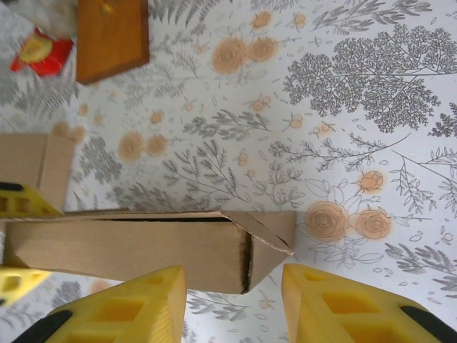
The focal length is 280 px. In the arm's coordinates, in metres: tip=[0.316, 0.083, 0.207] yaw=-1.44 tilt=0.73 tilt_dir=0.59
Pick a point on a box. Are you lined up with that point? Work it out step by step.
Box: at (227, 249)
Spot straight below the gripper: (306, 244)
Offset right in the image ≈ -0.021 m
Offset up in the image ≈ 0.006 m
Image right, in the arm's axes = (cos(yaw), sin(yaw)) = (cos(-1.44), sin(-1.44)) = (0.130, -0.991)
Image up, in the arm's axes = (-sin(yaw), cos(yaw)) = (0.991, 0.130)
Move = offset right × image right + offset up × image up = -0.021 × (0.130, -0.991) + 0.006 × (0.991, 0.130) = (0.003, 0.022) m
Target = tip + move = (0.316, 0.083) + (0.003, 0.022) = (0.319, 0.105) m
Distance to move = √(0.003² + 0.022²) = 0.022 m
Lined up (within 0.02 m)? 0.022 ≥ 0.02, so no
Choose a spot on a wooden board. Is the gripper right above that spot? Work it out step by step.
Wooden board: at (113, 38)
Spot straight below the gripper: (306, 244)
Offset right in the image ≈ -0.241 m
Offset up in the image ≈ 0.282 m
Image right, in the arm's axes = (cos(yaw), sin(yaw)) = (cos(-1.44), sin(-1.44)) = (0.130, -0.991)
Image up, in the arm's axes = (-sin(yaw), cos(yaw)) = (0.991, 0.130)
Move = offset right × image right + offset up × image up = -0.241 × (0.130, -0.991) + 0.282 × (0.991, 0.130) = (0.248, 0.275) m
Target = tip + move = (0.316, 0.083) + (0.248, 0.275) = (0.564, 0.358) m
Distance to move = √(0.248² + 0.275²) = 0.370 m
Lined up (within 0.02 m)? 0.370 ≥ 0.02, so no
